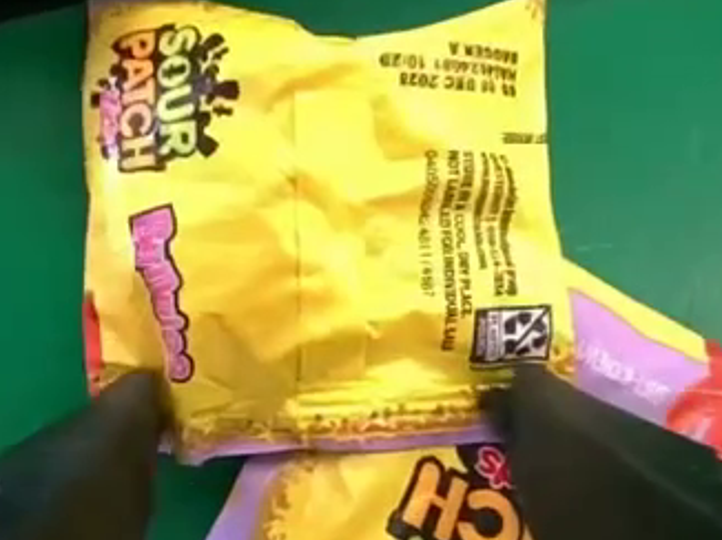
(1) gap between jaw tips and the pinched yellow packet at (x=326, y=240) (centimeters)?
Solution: The gap is 2.5 cm.
